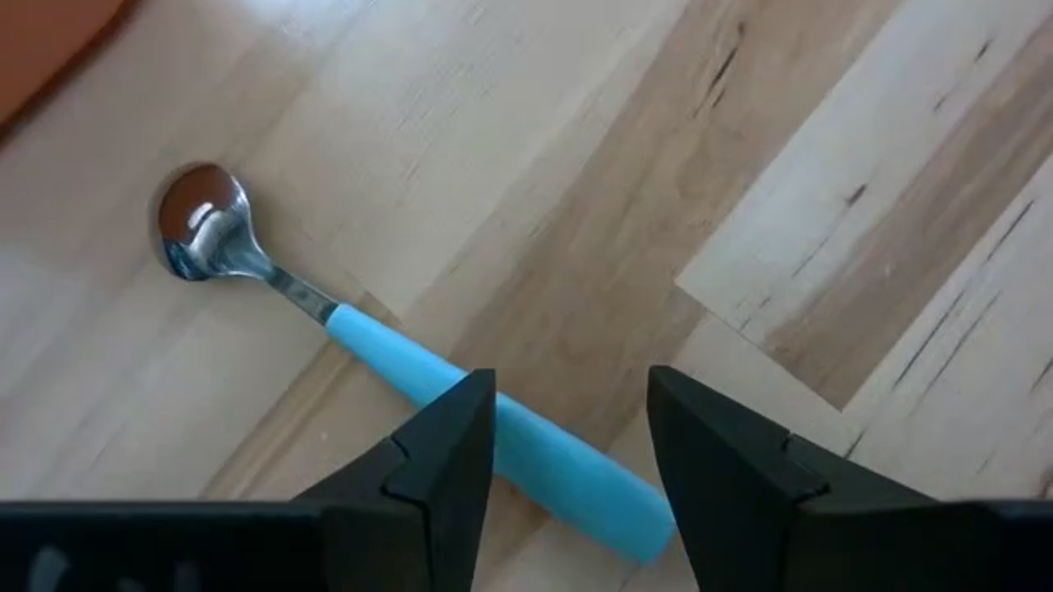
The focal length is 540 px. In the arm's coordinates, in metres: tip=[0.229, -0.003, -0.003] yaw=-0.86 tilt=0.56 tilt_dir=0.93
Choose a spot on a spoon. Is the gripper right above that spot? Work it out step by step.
Spoon: pixel (568, 477)
Where the gripper would land: (582, 395)
Gap right in the picture ≈ -0.002 m
Gap up in the picture ≈ -0.016 m
Picture right, in the arm's axes = (cos(yaw), sin(yaw)) = (cos(-0.86), sin(-0.86)) = (0.652, -0.758)
Picture up, in the arm's axes = (-sin(yaw), cos(yaw)) = (0.758, 0.652)
Move = gap right × picture right + gap up × picture up = -0.002 × (0.652, -0.758) + (-0.016) × (0.758, 0.652) = (-0.013, -0.009) m
Target = tip + move = (0.229, -0.003) + (-0.013, -0.009) = (0.216, -0.012) m
Length of the move = √((-0.013)² + (-0.009)²) = 0.016 m
Lined up (within 0.02 m)? 0.016 < 0.02, so yes
